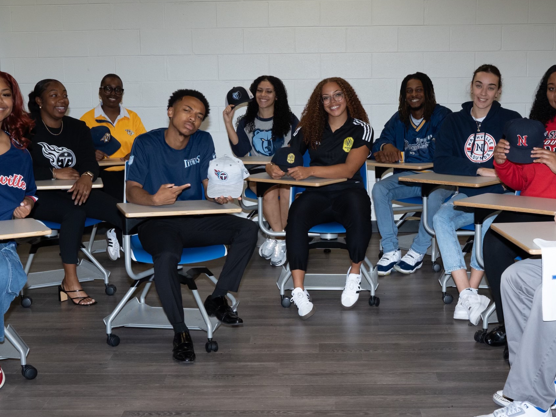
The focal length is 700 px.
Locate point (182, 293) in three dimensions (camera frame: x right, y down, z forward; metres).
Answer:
(-0.58, 0.52, 4.33)

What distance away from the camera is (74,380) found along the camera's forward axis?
3.01m

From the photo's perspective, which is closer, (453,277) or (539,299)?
(539,299)

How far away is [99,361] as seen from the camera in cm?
322

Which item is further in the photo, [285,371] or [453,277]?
[453,277]

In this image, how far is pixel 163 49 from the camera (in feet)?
20.1

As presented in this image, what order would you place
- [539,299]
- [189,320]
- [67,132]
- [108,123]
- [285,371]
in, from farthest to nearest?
[108,123]
[67,132]
[189,320]
[285,371]
[539,299]

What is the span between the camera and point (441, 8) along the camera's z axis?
19.4 ft

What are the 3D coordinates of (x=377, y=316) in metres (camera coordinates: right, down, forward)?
(0.55, 0.59, 3.81)

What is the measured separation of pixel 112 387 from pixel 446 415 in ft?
4.45

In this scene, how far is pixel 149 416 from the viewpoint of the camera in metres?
2.64

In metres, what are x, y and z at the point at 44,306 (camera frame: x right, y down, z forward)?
(-1.35, 0.57, 4.11)

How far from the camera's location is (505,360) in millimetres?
3096

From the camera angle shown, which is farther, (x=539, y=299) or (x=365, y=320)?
(x=365, y=320)

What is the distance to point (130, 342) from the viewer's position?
11.4ft

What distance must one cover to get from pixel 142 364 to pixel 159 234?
0.60 meters

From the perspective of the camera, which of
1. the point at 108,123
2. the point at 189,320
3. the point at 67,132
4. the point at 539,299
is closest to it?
the point at 539,299

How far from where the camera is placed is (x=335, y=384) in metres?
2.90

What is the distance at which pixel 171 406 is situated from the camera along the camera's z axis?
2.73 meters

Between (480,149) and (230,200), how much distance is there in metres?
1.68

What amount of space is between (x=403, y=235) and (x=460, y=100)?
4.37 ft

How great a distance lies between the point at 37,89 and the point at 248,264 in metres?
1.77

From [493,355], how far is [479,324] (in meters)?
0.42
